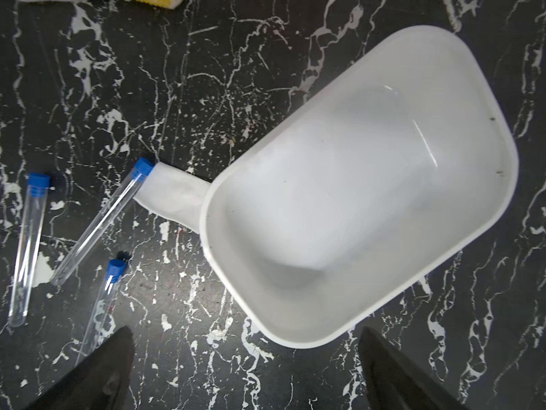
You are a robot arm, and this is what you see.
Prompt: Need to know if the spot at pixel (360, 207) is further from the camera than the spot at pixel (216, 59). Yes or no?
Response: yes

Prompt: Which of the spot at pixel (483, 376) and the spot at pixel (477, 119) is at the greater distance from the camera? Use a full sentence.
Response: Of the spot at pixel (483, 376) and the spot at pixel (477, 119), the one with the larger depth is the spot at pixel (483, 376).

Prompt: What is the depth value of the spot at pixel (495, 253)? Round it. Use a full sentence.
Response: The camera is separated from the spot at pixel (495, 253) by 30 cm.

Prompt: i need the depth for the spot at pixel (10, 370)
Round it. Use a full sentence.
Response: The spot at pixel (10, 370) has a depth from the camera of 23 cm.

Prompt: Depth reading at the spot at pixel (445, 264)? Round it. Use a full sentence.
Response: The distance between the lens and the spot at pixel (445, 264) is 29 cm.

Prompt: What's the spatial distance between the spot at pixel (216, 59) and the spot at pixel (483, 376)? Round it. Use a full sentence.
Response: The spot at pixel (216, 59) and the spot at pixel (483, 376) sit about 47 cm from each other.

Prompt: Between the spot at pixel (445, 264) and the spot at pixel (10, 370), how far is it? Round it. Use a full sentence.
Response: The spot at pixel (445, 264) lies at a distance from the spot at pixel (10, 370) of about 52 cm.

